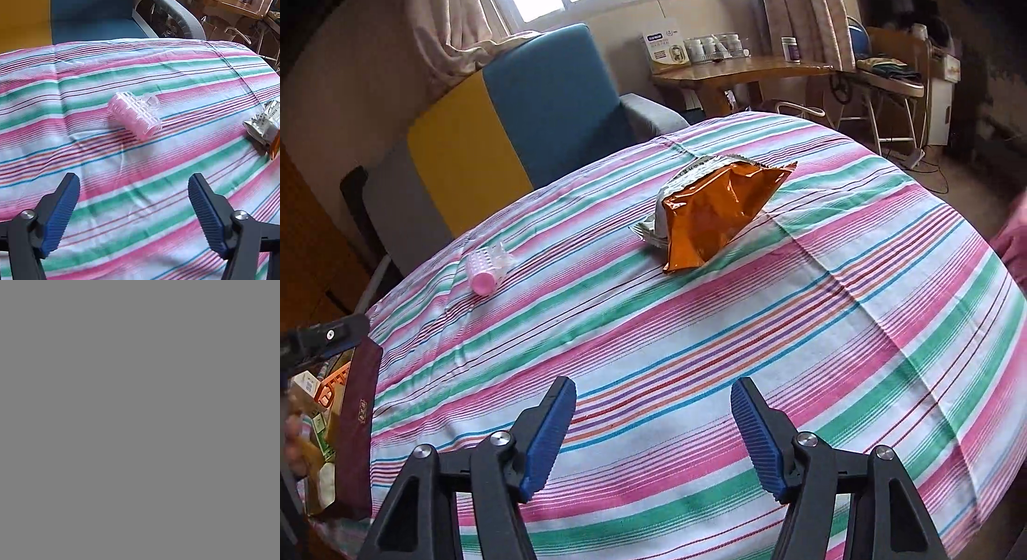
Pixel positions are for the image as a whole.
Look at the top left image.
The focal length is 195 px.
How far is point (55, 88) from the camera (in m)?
0.26
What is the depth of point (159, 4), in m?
0.59
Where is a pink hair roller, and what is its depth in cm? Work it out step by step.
Location: (135, 115)
Opposite edges: (119, 92), (160, 130)
Size in the image = √((160 - 119)² + (130 - 92)²) = 56 px
Physical size ≈ 6.9 cm
Depth = focal length × physical size / size in the image = 195 × 6.9 / 56 = 24.0 cm
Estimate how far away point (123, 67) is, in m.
0.31
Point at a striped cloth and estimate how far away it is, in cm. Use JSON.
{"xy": [106, 155], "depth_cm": 22.1}
